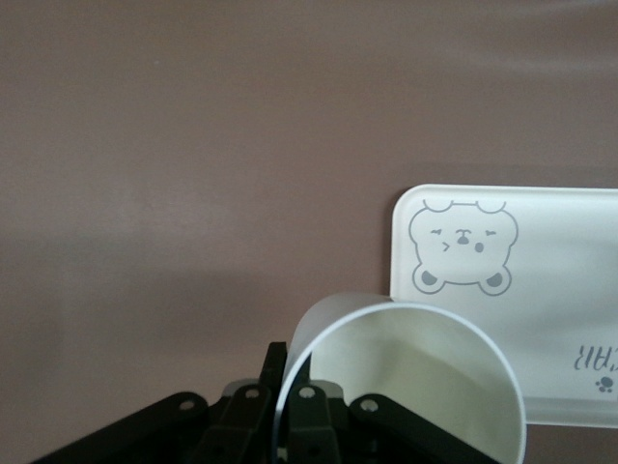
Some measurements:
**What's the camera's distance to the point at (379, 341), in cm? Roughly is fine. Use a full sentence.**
The depth of the point at (379, 341) is 20 centimeters.

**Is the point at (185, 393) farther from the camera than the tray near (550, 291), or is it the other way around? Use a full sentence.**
As for the point at (185, 393) and the tray near (550, 291), the farther away is the tray near (550, 291).

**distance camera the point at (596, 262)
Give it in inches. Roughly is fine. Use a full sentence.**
The camera is separated from the point at (596, 262) by 14 inches.

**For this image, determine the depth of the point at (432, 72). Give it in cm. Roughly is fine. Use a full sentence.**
The distance from the camera to the point at (432, 72) is 36 centimeters.

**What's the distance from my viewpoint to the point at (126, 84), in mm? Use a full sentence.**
From the viewpoint of this photo, the point at (126, 84) is 370 millimeters away.

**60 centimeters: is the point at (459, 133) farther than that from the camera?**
no

